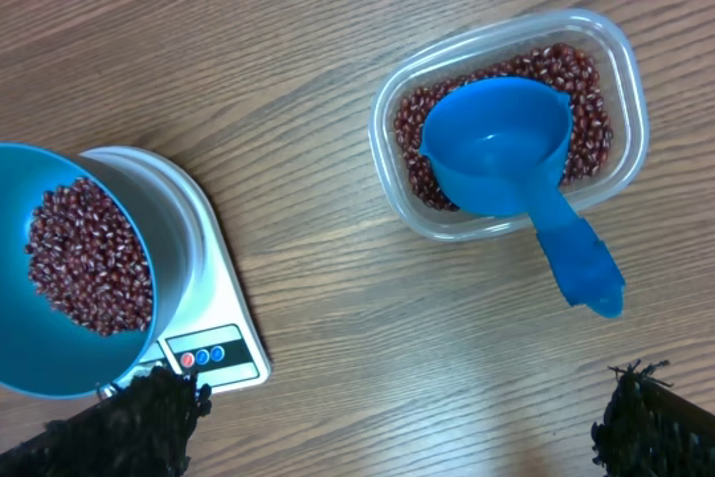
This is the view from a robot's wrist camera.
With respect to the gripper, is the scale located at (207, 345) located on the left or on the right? left
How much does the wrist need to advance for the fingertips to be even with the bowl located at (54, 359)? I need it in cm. 17.0
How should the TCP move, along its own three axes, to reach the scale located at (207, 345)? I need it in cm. left: 16.8, down: 16.1, forward: 21.6
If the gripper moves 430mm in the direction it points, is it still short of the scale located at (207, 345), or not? no
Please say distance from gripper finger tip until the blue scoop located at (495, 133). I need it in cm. 23.5
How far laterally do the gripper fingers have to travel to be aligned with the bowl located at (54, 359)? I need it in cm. left: 25.5
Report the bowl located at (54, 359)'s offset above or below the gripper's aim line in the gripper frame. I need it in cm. down: 13.8
